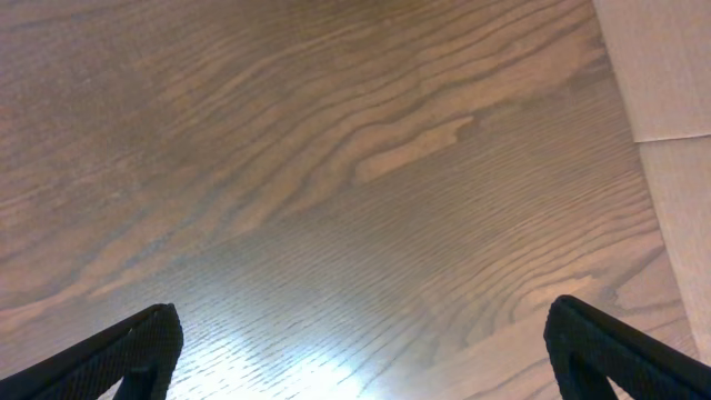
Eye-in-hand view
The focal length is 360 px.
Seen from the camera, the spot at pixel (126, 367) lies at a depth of 0.076 meters.
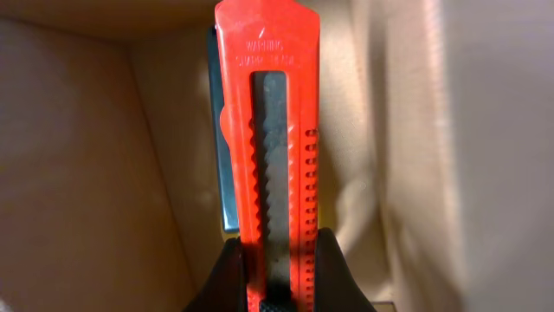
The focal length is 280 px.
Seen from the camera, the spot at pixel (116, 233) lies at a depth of 0.142 meters.
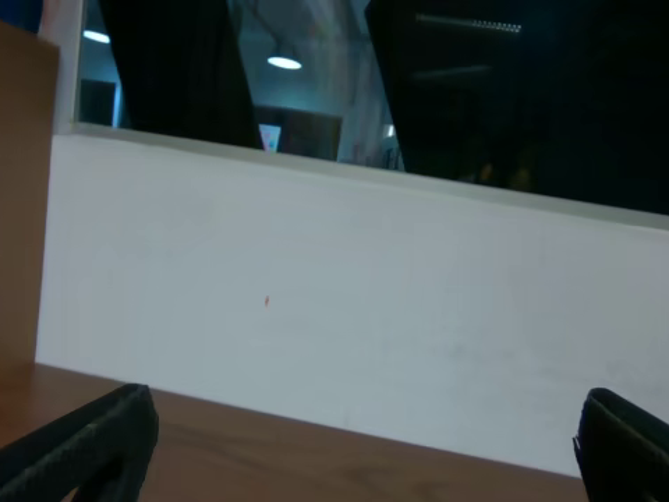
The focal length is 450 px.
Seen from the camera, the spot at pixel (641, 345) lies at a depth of 0.577 meters.
